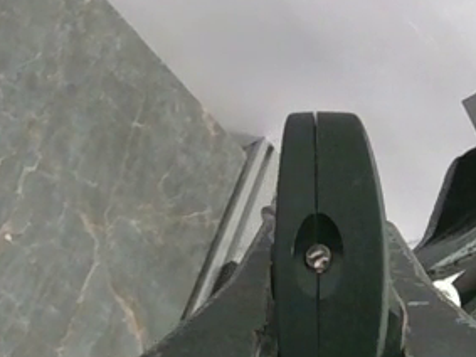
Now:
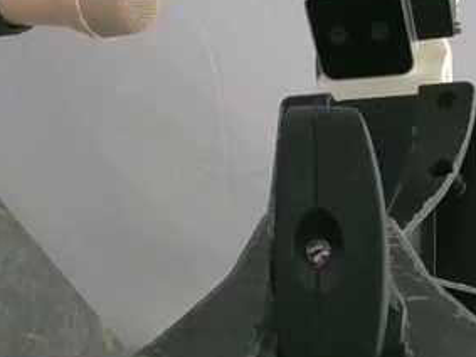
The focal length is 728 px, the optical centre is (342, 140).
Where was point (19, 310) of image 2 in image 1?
[122, 99]
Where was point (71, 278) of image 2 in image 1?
[170, 65]
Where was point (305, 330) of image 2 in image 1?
on the gripper
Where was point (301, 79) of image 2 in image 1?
out of view
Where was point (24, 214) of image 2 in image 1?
out of view
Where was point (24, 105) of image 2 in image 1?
out of view
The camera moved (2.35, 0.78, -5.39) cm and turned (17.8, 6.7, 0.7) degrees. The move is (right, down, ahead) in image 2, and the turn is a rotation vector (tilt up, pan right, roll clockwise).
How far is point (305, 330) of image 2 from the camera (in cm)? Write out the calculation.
In image 1: it moves with the camera, so can't triangulate
Estimated depth ≈ 8.2 cm
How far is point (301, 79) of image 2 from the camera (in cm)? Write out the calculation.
In image 1: out of view, so can't triangulate
Estimated depth ≈ 77.4 cm
